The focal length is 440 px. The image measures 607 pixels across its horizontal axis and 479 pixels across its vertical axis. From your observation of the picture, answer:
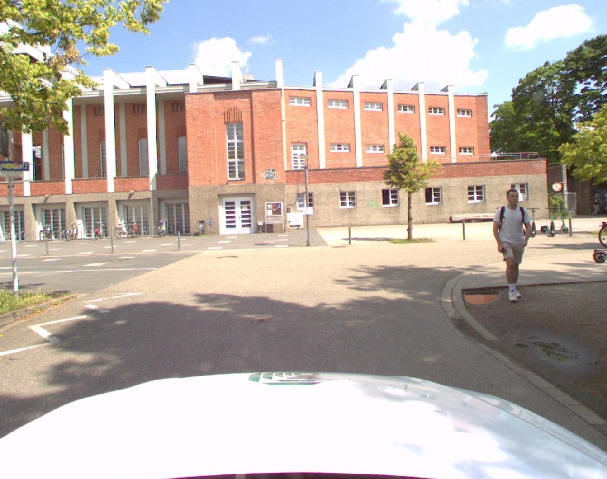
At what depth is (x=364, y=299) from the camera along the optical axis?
721cm

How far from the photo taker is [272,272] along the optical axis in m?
10.3

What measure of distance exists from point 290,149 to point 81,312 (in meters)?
26.2

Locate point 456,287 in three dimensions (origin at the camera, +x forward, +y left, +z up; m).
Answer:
(8.05, -2.68, -0.82)

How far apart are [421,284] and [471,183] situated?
24.4 m

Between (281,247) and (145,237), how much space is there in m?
12.4

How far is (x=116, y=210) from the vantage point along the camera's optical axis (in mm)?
29399

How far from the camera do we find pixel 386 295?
24.9ft

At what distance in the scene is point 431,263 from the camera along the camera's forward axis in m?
11.0

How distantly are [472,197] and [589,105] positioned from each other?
49.6 feet

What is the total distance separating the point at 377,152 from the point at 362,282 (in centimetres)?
2757

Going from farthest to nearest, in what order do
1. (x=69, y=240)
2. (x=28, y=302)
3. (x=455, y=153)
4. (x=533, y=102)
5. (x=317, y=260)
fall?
(x=533, y=102) > (x=455, y=153) > (x=69, y=240) > (x=317, y=260) > (x=28, y=302)

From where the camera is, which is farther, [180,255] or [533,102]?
[533,102]

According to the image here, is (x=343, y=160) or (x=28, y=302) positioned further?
(x=343, y=160)

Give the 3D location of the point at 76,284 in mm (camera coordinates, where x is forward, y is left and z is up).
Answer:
(9184, 4881, -943)

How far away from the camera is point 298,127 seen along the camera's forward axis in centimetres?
3173

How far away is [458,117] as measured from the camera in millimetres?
38448

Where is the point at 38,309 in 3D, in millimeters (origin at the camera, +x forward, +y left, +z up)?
(6511, 4031, -1048)

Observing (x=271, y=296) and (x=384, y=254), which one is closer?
(x=271, y=296)

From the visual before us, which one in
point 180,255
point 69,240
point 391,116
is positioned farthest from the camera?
point 391,116

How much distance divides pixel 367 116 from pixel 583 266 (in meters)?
26.7

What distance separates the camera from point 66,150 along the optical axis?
28769 mm

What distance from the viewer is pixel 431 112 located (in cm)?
4040
